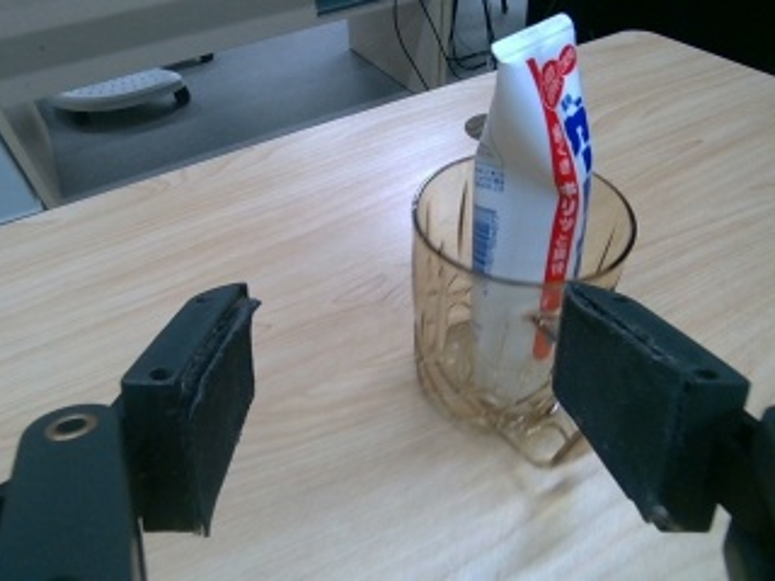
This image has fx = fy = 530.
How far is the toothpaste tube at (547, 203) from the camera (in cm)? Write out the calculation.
Real span: about 3.6 cm
Endpoints: (476, 201), (587, 205)
Apparent span = sqrt((587 - 476)^2 + (205 - 201)^2) = 111 px
Distance from the camera = focal length * real span / apparent span = 530 * 3.6 / 111 = 17.2 cm
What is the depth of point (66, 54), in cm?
118.3
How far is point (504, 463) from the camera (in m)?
0.227
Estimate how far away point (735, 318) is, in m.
0.272
